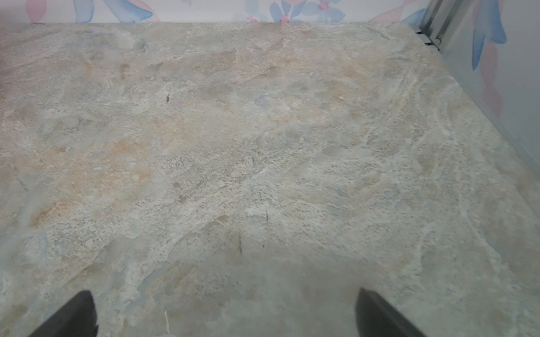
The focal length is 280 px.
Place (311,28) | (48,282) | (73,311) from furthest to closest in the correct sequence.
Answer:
(311,28) → (48,282) → (73,311)

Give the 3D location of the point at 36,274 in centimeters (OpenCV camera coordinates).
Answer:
(-14.8, 6.3, 15.8)

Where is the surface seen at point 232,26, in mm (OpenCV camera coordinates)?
(-53, -183, 363)

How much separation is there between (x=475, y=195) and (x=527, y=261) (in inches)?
1.82

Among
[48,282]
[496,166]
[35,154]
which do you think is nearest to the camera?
[48,282]

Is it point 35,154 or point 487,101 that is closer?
point 35,154

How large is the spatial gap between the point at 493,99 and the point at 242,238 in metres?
0.365

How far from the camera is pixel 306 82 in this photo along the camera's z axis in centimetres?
30.1

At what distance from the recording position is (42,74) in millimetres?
269

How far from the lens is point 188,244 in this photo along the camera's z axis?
18.3 centimetres

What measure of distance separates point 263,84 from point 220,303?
20.6 centimetres

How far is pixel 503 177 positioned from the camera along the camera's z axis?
0.249 m

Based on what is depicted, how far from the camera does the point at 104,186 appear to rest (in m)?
0.199

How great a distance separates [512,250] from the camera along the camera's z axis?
211 millimetres

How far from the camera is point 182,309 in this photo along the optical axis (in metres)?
0.160

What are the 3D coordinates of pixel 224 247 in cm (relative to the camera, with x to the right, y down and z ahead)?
(-3.2, 4.9, 18.5)

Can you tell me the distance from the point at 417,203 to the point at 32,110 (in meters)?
0.350

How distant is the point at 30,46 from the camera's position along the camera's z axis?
297 mm

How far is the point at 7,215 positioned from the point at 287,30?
0.352m

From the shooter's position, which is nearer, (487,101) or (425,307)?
(425,307)

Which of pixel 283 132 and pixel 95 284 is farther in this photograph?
pixel 283 132

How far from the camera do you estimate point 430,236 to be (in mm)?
209

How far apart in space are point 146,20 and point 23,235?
13.13 inches
